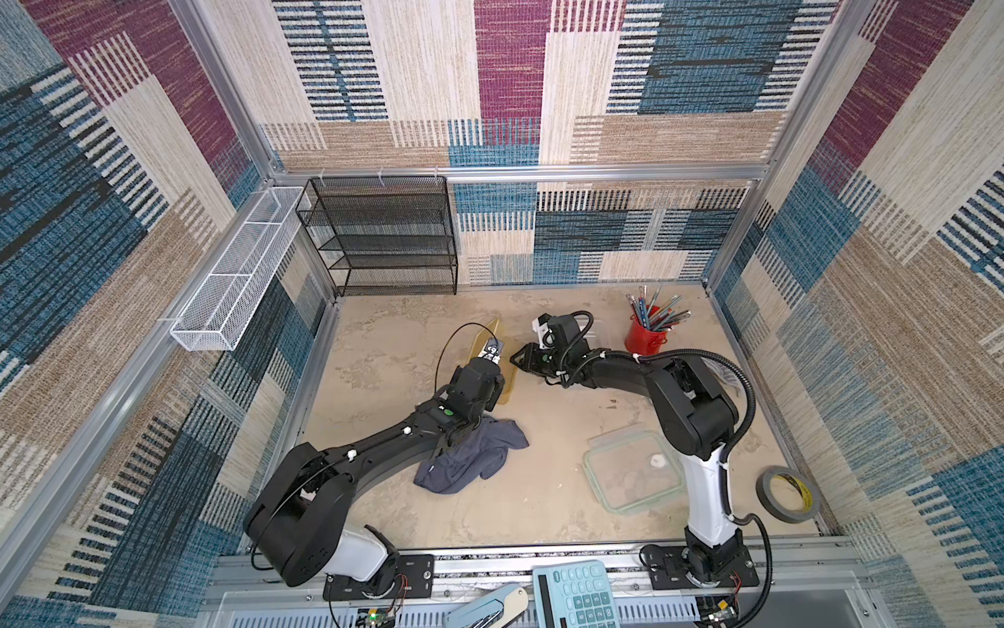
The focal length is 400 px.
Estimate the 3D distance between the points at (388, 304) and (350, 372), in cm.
24.3
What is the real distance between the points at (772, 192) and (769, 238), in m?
0.11
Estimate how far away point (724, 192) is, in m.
1.03
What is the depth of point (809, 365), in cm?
87.8
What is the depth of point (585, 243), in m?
1.16
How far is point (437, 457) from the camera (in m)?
0.61
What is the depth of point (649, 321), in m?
1.03
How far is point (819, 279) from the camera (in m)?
0.84
